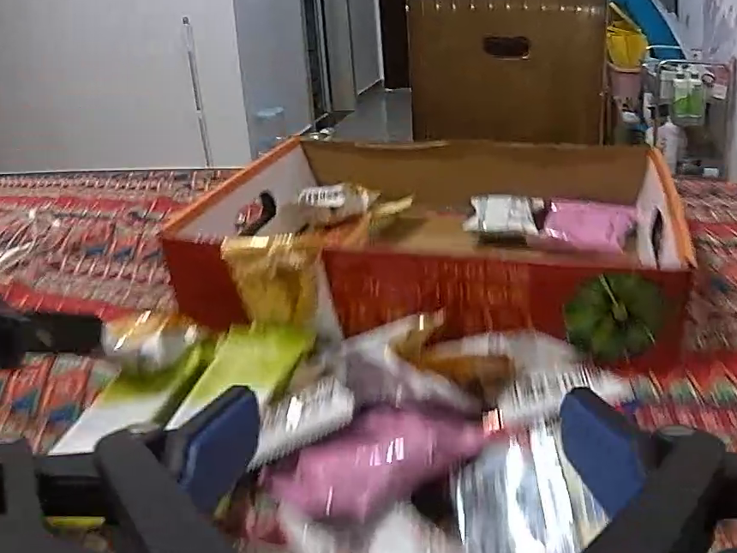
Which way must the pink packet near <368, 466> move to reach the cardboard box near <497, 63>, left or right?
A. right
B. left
A

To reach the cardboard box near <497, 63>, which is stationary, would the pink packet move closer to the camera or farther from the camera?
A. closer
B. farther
B

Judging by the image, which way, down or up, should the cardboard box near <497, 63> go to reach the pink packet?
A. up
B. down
B

